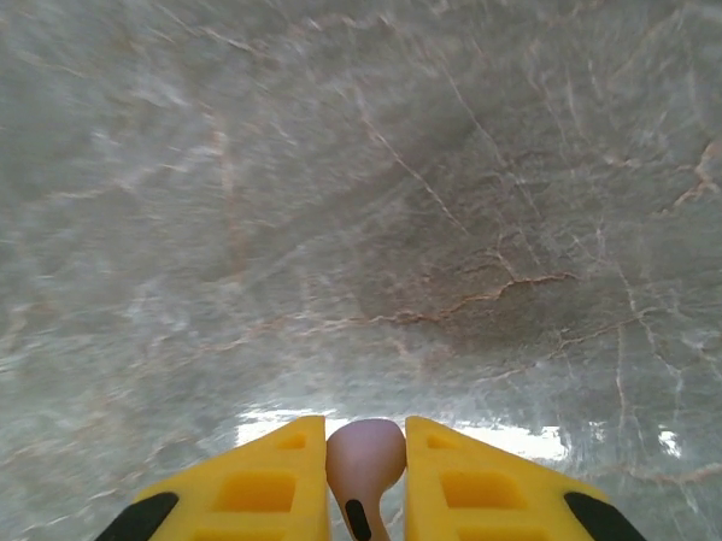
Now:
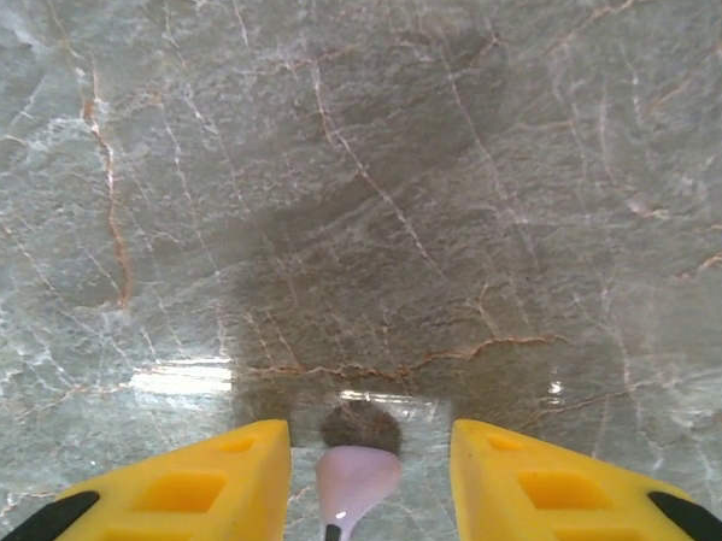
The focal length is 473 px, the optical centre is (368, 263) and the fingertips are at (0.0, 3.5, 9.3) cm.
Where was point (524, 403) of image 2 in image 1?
[548, 335]
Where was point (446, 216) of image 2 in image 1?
[462, 184]
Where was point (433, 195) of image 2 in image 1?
[450, 170]
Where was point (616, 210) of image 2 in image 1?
[595, 164]
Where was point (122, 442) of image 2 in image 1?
[236, 391]
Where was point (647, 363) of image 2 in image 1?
[649, 291]
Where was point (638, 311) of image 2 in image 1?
[630, 245]
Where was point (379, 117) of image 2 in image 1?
[406, 119]
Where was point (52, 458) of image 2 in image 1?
[187, 407]
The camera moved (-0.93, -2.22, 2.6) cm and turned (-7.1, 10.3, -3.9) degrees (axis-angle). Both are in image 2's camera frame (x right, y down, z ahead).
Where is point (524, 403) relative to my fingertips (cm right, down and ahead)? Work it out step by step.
Same point in image 1: (548, 335)
Lens distortion: small
Corrected for the turn = (548, 335) rotated by (7.1, -10.3, 3.9) degrees = (451, 282)
Parallax in y = 282 − 403 = -121 px
Pixels from centre = 282 − 263 = 19 px
Depth = (focal length × move down − pixels from centre × move ahead) ÷ parallax = (473 × (-2.22) − 19 × 2.6) ÷ (-121) = (-1050.06 − 49.4) ÷ (-121) = -1099.46 ÷ (-121) = 9.1 cm
Right of the camera = (x − centre x) × depth ÷ focal length = (524 − 368) × 9.1 ÷ 473 = 3.0 cm
Down from the camera = (y − centre y) × depth ÷ focal length = (403 − 263) × 9.1 ÷ 473 = 2.7 cm
From the fingertips = (right, down, depth) − fingertips = (3.0, 2.7, 9.1) − (0.0, 3.5, 9.3) = (3.0, -0.8, -0.2) cm
If I closed now, would that point be between the fingertips? maybe
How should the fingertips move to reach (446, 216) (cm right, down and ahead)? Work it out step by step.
Same point in image 1: (462, 184)
Lens distortion: small
Corrected for the turn = (462, 184) rotated by (7.1, -10.3, 3.9) degrees = (384, 128)
Parallax in y = 128 − 216 = -88 px
Pixels from centre = 128 − 263 = -135 px
Depth = (focal length × move down − pixels from centre × move ahead) ÷ parallax = (473 × (-2.22) − (-135) × 2.6) ÷ (-88) = (-1050.06 − (-351)) ÷ (-88) = -699.06 ÷ (-88) = 7.9 cm
Right of the camera = (x − centre x) × depth ÷ focal length = (446 − 368) × 7.9 ÷ 473 = 1.3 cm
Down from the camera = (y − centre y) × depth ÷ focal length = (216 − 263) × 7.9 ÷ 473 = -0.8 cm
From the fingertips = (right, down, depth) − fingertips = (1.3, -0.8, 7.9) − (0.0, 3.5, 9.3) = (1.3, -4.3, -1.4) cm
If I closed now, would that point be between the fingertips? no
